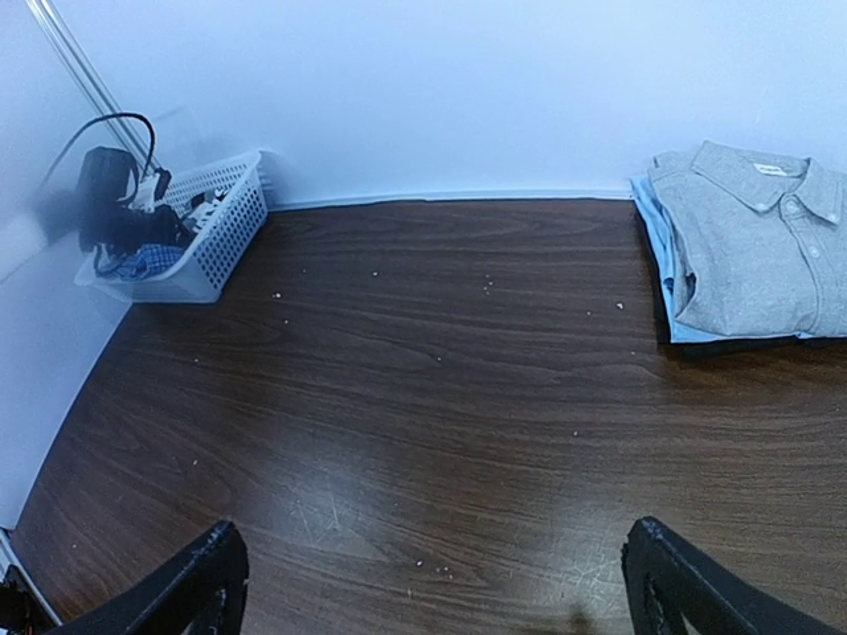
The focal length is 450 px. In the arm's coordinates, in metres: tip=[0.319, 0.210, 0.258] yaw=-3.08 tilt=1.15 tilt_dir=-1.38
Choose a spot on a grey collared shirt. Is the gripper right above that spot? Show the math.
Grey collared shirt: at (761, 232)
Where the gripper would land: (538, 605)
Offset right in the picture ≈ 0.243 m
Offset up in the picture ≈ 0.230 m
Picture right, in the arm's axes = (cos(yaw), sin(yaw)) = (cos(-3.08), sin(-3.08)) = (-0.998, -0.062)
Picture up, in the arm's axes = (-sin(yaw), cos(yaw)) = (0.062, -0.998)
Move = offset right × picture right + offset up × picture up = 0.243 × (-0.998, -0.062) + 0.230 × (0.062, -0.998) = (-0.228, -0.245) m
Target = tip + move = (0.319, 0.210) + (-0.228, -0.245) = (0.091, -0.035) m
Length of the move = √((-0.228)² + (-0.245)²) = 0.335 m
Lined up (within 0.02 m)? 0.335 ≥ 0.02, so no
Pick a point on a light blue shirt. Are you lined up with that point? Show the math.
Light blue shirt: at (662, 265)
Where the gripper would land: (538, 605)
Offset right in the picture ≈ 0.158 m
Offset up in the picture ≈ 0.259 m
Picture right, in the arm's axes = (cos(yaw), sin(yaw)) = (cos(-3.08), sin(-3.08)) = (-0.998, -0.062)
Picture up, in the arm's axes = (-sin(yaw), cos(yaw)) = (0.062, -0.998)
Move = offset right × picture right + offset up × picture up = 0.158 × (-0.998, -0.062) + 0.259 × (0.062, -0.998) = (-0.142, -0.268) m
Target = tip + move = (0.319, 0.210) + (-0.142, -0.268) = (0.177, -0.058) m
Length of the move = √((-0.142)² + (-0.268)²) = 0.303 m
Lined up (within 0.02 m)? 0.303 ≥ 0.02, so no
